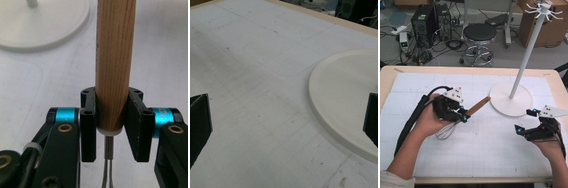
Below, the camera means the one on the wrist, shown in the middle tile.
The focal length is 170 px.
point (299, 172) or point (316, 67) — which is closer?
point (299, 172)

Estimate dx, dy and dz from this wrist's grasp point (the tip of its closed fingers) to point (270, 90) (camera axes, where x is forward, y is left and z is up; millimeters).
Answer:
(143, 18, 12)

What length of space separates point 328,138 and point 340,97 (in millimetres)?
59

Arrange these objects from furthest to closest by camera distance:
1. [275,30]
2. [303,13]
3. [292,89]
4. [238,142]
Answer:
[303,13] > [275,30] > [292,89] > [238,142]

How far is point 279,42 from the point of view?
357 mm

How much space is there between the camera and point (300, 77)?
10.87 inches

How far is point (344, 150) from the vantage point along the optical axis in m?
0.19

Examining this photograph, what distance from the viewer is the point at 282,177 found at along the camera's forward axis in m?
0.17

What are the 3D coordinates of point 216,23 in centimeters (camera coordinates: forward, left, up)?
(43.9, 18.1, 19.0)

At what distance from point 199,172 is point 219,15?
448 millimetres

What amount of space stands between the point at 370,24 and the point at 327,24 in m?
1.41

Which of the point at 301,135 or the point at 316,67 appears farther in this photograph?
the point at 316,67

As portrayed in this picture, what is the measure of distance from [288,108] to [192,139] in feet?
0.55

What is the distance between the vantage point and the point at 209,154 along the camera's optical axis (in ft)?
0.60

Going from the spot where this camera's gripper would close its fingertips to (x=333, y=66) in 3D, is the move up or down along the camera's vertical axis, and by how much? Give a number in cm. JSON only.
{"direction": "up", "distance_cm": 5.0}

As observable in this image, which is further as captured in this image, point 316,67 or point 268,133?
point 316,67

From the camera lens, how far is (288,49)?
33.9cm

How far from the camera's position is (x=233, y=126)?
210 mm

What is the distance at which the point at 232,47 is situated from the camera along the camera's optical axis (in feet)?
1.14

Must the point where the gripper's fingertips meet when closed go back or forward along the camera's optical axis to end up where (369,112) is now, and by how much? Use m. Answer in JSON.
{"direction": "back", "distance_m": 0.020}

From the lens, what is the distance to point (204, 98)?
3.25 inches

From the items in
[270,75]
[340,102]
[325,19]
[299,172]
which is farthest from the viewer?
[325,19]

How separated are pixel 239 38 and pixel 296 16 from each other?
173mm

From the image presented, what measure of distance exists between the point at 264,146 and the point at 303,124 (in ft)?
0.18

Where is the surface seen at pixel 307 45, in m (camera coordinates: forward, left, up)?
(0.345, -0.045, 0.096)

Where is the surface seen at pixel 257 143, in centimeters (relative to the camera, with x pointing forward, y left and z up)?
(19.4, 3.0, -5.7)

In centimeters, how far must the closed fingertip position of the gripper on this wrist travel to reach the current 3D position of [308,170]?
9.6
